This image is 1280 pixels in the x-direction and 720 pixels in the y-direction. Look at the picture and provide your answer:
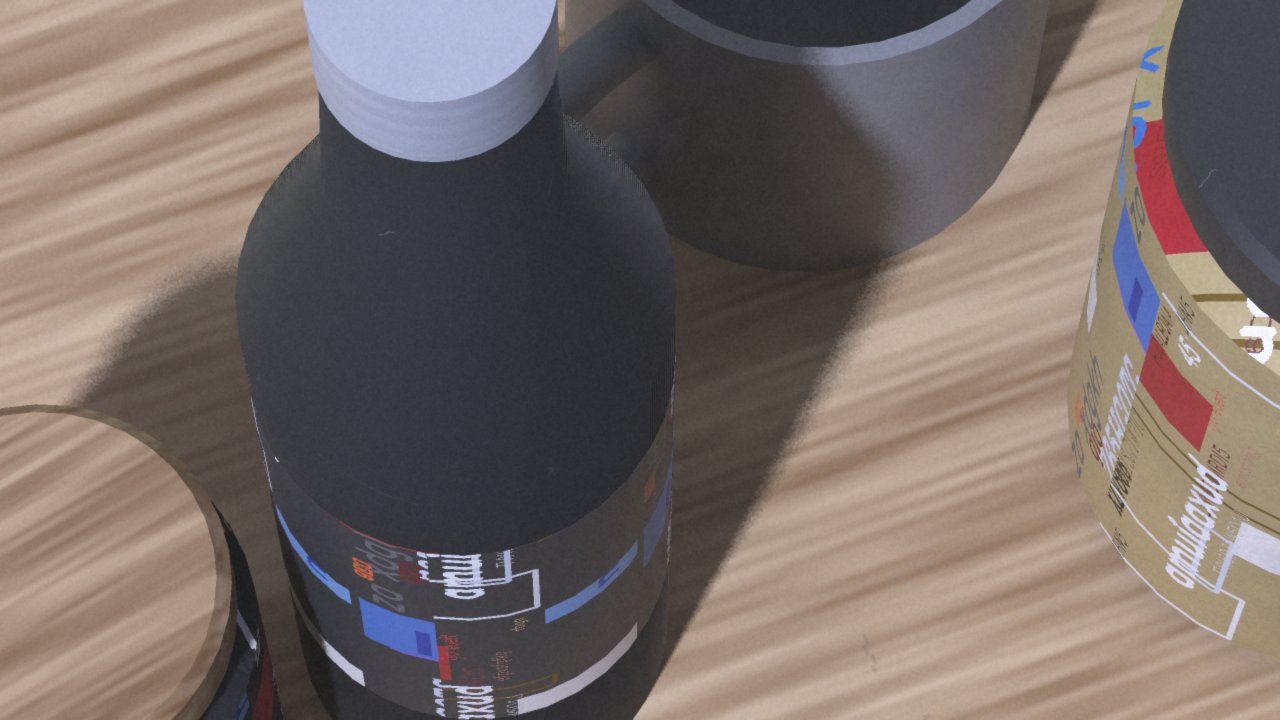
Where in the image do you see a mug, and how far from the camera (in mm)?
(805, 116), 740 mm

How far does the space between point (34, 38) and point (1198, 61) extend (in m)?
0.23

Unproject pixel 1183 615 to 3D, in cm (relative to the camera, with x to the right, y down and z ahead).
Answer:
(8.9, 4.2, 77.5)

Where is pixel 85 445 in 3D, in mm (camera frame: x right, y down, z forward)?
(-79, 12, 678)

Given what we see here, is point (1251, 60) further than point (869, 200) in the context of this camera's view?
No

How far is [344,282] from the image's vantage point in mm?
611

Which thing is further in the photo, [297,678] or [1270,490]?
[297,678]

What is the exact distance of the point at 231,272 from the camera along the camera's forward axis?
797mm

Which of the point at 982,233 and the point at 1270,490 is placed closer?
the point at 1270,490

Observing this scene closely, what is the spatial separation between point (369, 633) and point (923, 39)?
4.88 inches

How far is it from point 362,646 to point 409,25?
0.17 meters

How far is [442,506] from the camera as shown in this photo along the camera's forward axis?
63.9 cm

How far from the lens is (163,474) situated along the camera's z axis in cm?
67.6

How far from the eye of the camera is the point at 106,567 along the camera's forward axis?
2.201 feet

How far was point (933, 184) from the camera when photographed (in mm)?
778

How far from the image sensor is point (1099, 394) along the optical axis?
74.3cm

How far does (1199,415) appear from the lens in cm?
70.0

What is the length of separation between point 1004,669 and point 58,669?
0.578 ft
